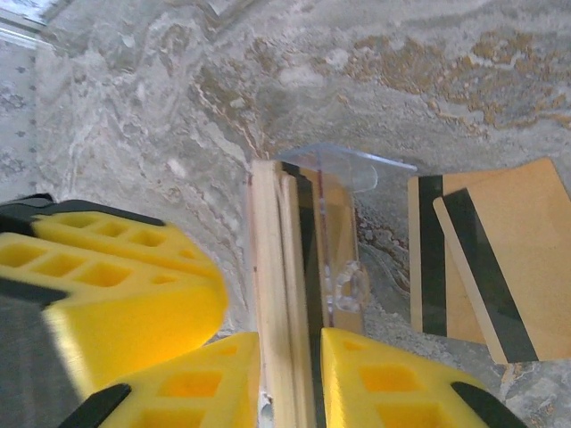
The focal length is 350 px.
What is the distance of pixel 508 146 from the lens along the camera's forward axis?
0.164 meters

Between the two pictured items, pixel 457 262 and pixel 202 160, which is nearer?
pixel 457 262

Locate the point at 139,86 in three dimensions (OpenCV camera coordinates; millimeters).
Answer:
(-162, -141, 380)

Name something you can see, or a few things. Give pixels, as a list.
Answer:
- clear stand (343, 224)

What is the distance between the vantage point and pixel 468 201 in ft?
0.572

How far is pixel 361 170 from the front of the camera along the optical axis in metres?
0.211

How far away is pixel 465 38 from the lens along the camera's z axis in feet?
0.573

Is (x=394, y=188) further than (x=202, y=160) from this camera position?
No

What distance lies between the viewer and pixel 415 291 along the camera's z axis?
0.632 ft

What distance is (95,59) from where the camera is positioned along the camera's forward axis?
0.452 m

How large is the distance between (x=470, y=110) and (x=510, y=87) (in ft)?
0.062

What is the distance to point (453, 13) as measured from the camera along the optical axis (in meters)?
0.178

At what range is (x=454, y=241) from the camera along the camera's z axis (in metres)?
0.179

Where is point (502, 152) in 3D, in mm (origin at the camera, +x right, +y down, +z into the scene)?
(103, -30, 165)

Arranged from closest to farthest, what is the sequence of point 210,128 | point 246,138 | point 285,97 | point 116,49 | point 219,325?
point 219,325
point 285,97
point 246,138
point 210,128
point 116,49

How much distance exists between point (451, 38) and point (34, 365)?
0.215m

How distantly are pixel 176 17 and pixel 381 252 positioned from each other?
0.298 metres

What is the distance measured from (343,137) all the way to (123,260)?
0.527 feet
